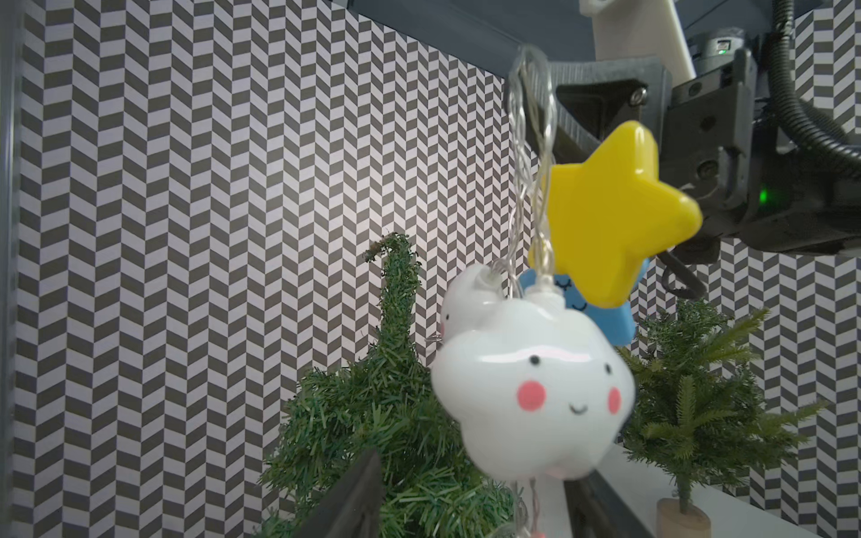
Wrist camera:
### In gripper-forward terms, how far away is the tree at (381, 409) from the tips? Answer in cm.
roughly 10.3 cm

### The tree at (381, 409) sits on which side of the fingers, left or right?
left

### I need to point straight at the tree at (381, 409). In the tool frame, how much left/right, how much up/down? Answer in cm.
4.6 cm to the left and 10.5 cm down

